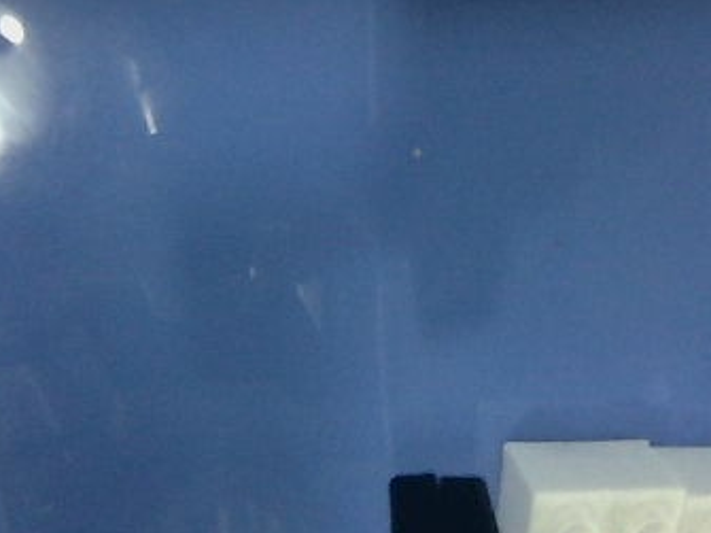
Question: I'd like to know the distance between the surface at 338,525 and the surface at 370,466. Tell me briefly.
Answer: Close to 0.015 m.

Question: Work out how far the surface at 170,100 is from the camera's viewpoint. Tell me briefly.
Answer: Roughly 0.178 m from the viewpoint.

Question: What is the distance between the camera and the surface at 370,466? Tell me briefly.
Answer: Depth: 0.211 m.

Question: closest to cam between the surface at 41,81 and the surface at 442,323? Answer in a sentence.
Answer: The nearer one is the surface at 41,81.

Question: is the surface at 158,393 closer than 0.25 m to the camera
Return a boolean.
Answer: True

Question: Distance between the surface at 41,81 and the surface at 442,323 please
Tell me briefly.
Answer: approx 0.091 m

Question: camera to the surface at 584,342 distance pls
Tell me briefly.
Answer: Depth: 0.208 m.

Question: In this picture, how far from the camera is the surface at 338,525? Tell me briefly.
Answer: Close to 0.215 m.

